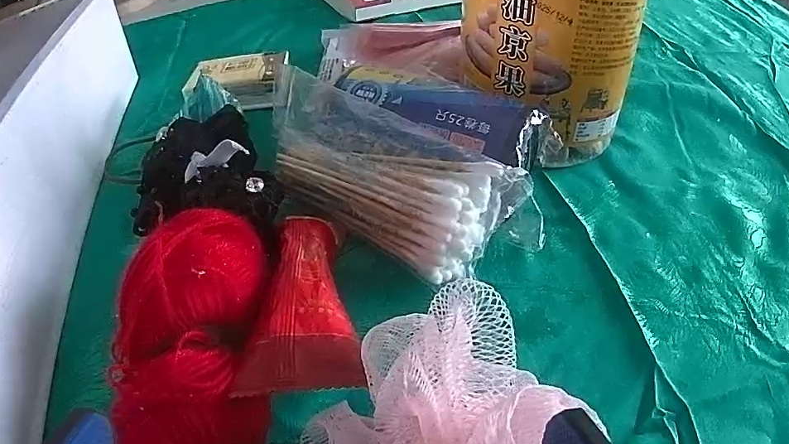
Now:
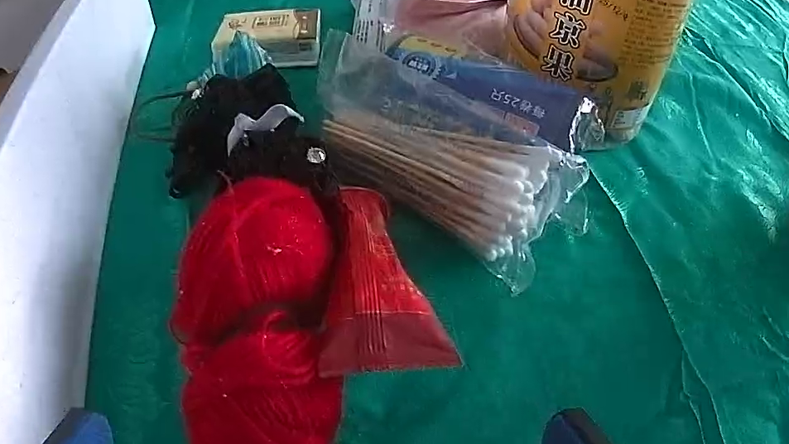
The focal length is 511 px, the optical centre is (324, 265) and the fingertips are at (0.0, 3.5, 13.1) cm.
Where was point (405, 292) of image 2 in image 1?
[323, 314]
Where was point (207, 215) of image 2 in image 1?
[144, 244]
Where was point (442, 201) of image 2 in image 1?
[384, 225]
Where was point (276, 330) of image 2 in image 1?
[194, 348]
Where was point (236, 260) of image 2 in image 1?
[161, 283]
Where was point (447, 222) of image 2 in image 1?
[392, 246]
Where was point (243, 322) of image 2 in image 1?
[171, 342]
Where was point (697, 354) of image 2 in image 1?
[673, 366]
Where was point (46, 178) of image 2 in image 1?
[10, 217]
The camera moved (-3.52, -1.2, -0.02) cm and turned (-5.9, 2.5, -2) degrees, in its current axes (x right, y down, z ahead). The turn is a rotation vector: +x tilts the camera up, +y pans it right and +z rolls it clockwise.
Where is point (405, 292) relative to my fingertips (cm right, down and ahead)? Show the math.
Match in image 1: (323, 314)
Lens distortion: small
Corrected for the turn = (323, 314) rotated by (5.9, -2.5, 2) degrees = (300, 261)
Disparity in x = 300 - 405 = -105 px
Pixels from centre = 300 - 324 = -24 px
Depth = (focal length · move right - pixels from centre · move ahead) / disparity = (511 · (-3.52) - (-24) · (-0.02)) / (-105) = (-1798.72 - 0.48) / (-105) = -1799.2 / (-105) = 17.1 cm
Right of the camera = (x - centre x) · depth / focal length = (405 - 324) · 17.1 / 511 = 2.7 cm
Down from the camera = (y - centre y) · depth / focal length = (292 - 265) · 17.1 / 511 = 0.9 cm
From the fingertips = (right, down, depth) - fingertips = (2.7, 0.9, 17.1) - (0.0, 3.5, 13.1) = (2.7, -2.6, 4.0) cm
Between the fingers? no
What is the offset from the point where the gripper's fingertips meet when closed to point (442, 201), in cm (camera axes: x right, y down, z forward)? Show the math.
Match in image 1: (384, 225)
Lens distortion: small
Corrected for the turn = (384, 225) rotated by (5.9, -2.5, 2) degrees = (364, 173)
Disparity in x = 364 - 442 = -78 px
Pixels from centre = 364 - 324 = 40 px
Depth = (focal length · move right - pixels from centre · move ahead) / disparity = (511 · (-3.52) - 40 · (-0.02)) / (-78) = (-1798.72 - (-0.8)) / (-78) = -1797.92 / (-78) = 23.1 cm
Right of the camera = (x - centre x) · depth / focal length = (442 - 324) · 23.1 / 511 = 5.3 cm
Down from the camera = (y - centre y) · depth / focal length = (201 - 265) · 23.1 / 511 = -2.9 cm
From the fingertips = (right, down, depth) - fingertips = (5.3, -2.9, 23.1) - (0.0, 3.5, 13.1) = (5.3, -6.4, 10.0) cm
Between the fingers? no
